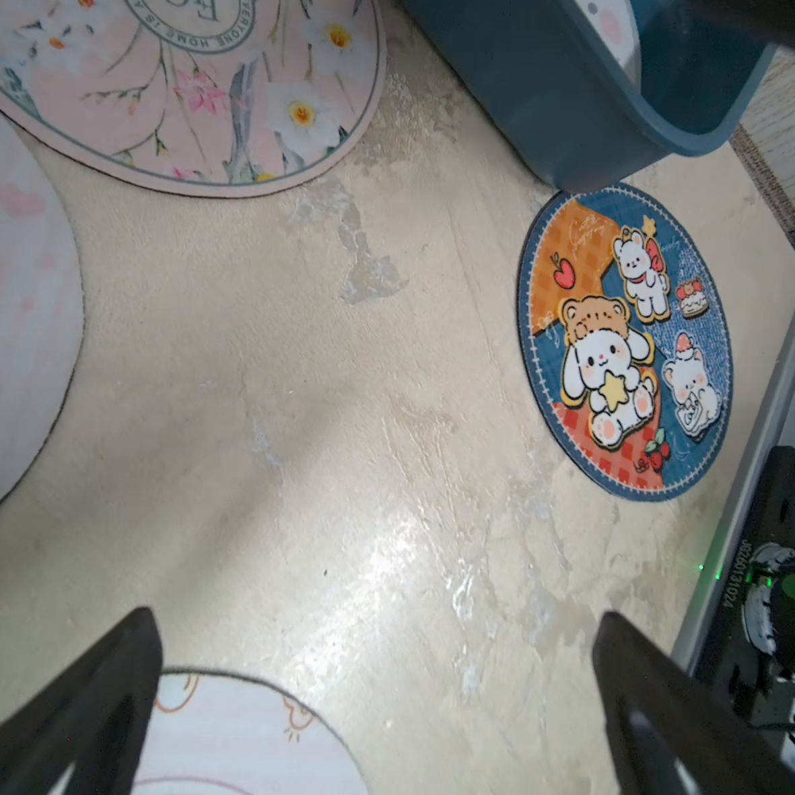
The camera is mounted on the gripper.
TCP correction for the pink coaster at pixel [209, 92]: 7.0 cm to the left; 10.2 cm up.
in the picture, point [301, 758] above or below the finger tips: Below.
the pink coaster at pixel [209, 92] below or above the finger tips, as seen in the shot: Above.
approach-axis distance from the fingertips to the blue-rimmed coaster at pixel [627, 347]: 17.7 cm.
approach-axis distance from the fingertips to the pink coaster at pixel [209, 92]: 14.4 cm.
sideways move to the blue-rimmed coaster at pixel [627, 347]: 13.7 cm to the right.
